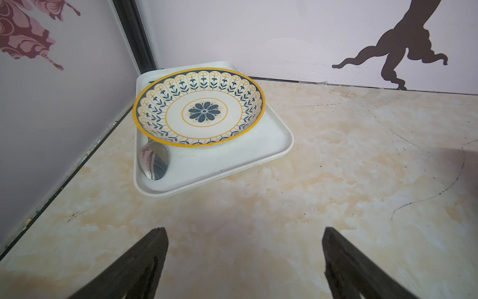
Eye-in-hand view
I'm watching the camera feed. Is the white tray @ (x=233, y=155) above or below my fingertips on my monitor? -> Above.
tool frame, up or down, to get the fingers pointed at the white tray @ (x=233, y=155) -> down
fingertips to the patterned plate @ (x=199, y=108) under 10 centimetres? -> No.
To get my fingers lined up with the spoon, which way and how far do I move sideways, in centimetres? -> left by 11.3
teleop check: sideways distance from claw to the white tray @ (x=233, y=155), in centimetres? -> left by 1.0
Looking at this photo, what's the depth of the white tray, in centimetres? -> 23.4
